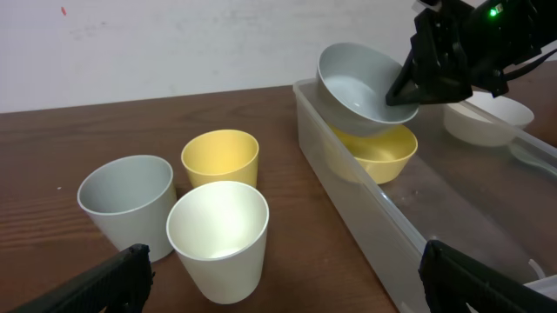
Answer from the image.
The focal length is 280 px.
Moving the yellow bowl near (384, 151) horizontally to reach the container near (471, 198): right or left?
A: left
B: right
B: right
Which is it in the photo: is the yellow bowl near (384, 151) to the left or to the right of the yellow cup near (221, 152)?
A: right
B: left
A: right
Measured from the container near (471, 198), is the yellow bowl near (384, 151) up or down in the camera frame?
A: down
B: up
B: up
